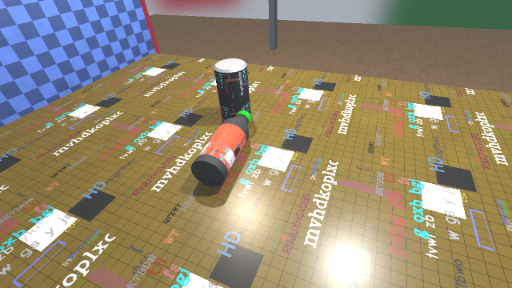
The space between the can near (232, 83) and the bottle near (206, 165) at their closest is 1.1 cm.
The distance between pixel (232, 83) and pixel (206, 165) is 18.7 cm.
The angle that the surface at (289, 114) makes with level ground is 0°.
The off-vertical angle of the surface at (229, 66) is 89°.
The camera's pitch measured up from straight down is 51°.
